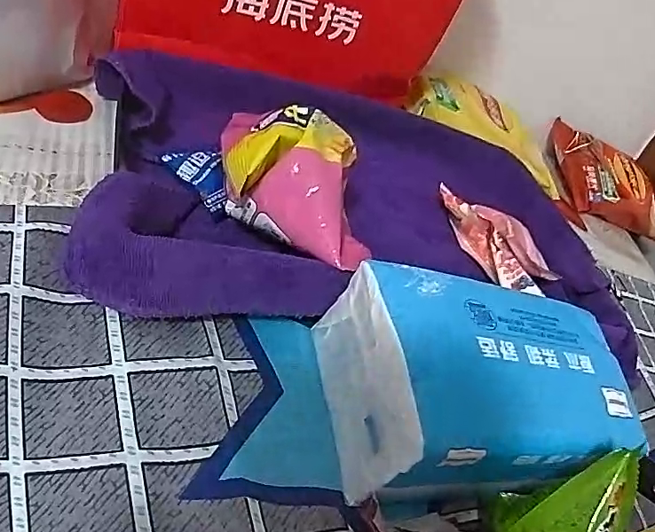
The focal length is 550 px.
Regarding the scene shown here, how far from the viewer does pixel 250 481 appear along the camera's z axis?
0.619ft

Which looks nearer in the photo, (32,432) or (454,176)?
(32,432)

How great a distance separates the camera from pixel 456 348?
202 mm

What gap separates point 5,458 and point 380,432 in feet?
0.444

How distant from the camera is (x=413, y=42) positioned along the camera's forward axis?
385 millimetres

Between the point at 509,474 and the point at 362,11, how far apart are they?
0.308 metres

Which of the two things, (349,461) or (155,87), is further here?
(155,87)

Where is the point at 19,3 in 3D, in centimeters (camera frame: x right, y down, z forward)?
(-16.5, -17.2, 26.6)

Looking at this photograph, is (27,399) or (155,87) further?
(155,87)

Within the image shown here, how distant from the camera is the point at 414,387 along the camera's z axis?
0.598 feet

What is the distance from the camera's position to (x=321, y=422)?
0.724ft

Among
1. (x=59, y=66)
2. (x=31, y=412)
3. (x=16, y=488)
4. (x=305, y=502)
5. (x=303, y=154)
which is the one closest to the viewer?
(x=16, y=488)

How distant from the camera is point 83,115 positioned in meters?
0.327

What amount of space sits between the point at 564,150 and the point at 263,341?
0.506 m

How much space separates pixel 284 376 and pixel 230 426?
3.7 cm

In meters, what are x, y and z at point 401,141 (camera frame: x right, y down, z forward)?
(0.062, -0.100, 0.427)

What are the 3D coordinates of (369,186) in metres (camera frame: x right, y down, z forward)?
(0.030, -0.055, 0.374)

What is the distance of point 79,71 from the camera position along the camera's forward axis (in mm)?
349

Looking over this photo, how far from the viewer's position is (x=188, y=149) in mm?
326

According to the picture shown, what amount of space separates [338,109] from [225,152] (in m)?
0.171

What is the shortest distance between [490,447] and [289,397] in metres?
0.087

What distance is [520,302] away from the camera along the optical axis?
244mm

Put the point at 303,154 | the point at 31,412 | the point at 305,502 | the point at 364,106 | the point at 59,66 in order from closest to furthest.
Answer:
the point at 31,412, the point at 305,502, the point at 303,154, the point at 59,66, the point at 364,106
